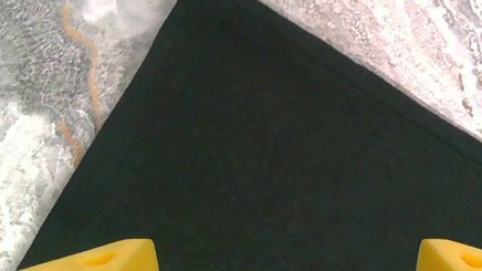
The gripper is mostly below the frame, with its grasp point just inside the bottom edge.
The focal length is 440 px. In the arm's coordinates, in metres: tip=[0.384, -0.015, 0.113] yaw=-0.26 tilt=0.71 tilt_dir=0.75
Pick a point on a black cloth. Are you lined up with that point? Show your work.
Black cloth: at (286, 180)
Where the gripper would land if lowered vertically: (190, 216)
Error right in the image ≈ 0.044 m
Error up in the image ≈ 0.014 m
Image right, in the arm's axes = (cos(yaw), sin(yaw)) = (cos(-0.26), sin(-0.26)) = (0.966, -0.257)
Image up, in the arm's axes = (-sin(yaw), cos(yaw)) = (0.257, 0.966)
Move = error right * image right + error up * image up = 0.044 * (0.966, -0.257) + 0.014 * (0.257, 0.966) = (0.046, 0.002) m
Target = tip + move = (0.384, -0.015) + (0.046, 0.002) = (0.430, -0.013) m
Length of the move = sqrt(0.046^2 + 0.002^2) = 0.046 m
Lined up (within 0.02 m)? 0.046 >= 0.02, so no
